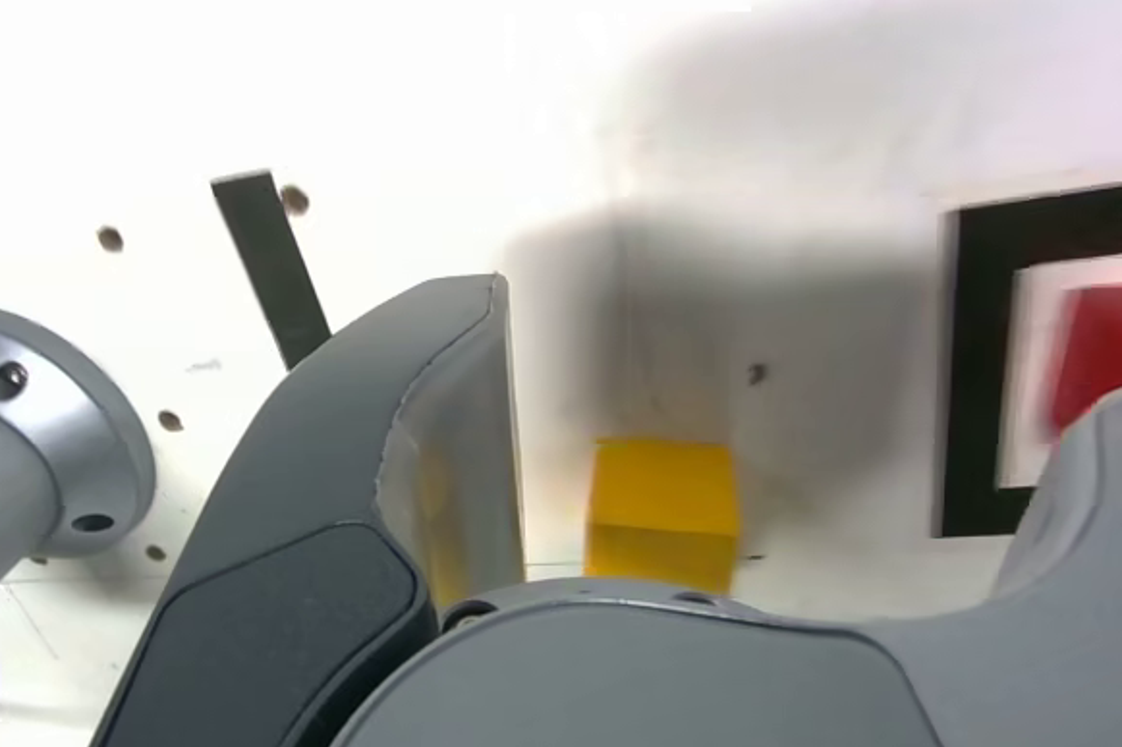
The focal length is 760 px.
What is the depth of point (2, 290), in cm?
24.7
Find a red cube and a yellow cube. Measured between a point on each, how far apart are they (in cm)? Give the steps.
Red cube: at (1093, 359), depth ≈ 19.5 cm
Yellow cube: at (663, 510), depth ≈ 20.3 cm
Offset across the image ≈ 11.8 cm
Depth offset = 20.3 - 19.5 = 0.8 cm
Straight-line distance = √(offset across the image² + depth offset²) = √(11.8² + 0.8²) = 11.8 cm
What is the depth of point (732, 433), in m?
0.225
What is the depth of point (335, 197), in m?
0.210
